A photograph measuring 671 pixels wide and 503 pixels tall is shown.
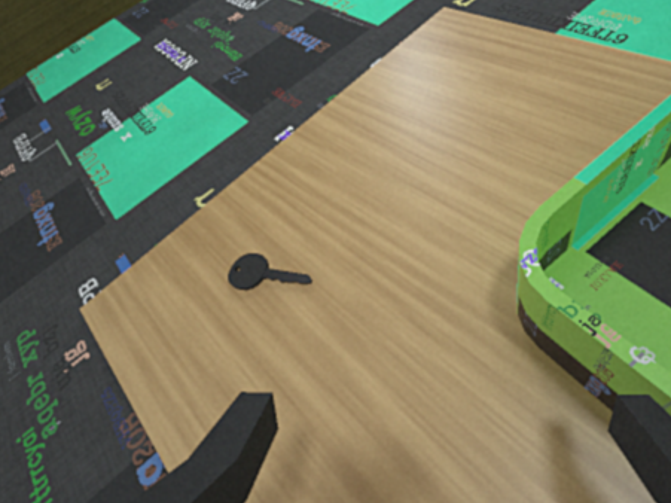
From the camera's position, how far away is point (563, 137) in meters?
0.204

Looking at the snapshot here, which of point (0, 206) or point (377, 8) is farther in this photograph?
point (0, 206)

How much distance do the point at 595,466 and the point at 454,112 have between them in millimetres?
215

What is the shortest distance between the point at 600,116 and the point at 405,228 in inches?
5.05

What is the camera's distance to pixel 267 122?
32.5cm

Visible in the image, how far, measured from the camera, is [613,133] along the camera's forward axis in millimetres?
193

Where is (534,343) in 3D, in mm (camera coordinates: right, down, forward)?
(85, 39, 146)

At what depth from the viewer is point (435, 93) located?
0.879 feet

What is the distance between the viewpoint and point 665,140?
0.151 meters

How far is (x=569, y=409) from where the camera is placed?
127mm

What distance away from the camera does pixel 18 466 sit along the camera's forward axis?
22.1cm

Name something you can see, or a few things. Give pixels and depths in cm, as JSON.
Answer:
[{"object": "key", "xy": [259, 273], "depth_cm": 22.8}]

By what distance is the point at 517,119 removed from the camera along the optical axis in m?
0.225

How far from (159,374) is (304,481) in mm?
104

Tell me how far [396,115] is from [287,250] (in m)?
0.120

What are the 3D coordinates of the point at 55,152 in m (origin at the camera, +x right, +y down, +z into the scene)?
(-0.241, -0.083, 0.418)
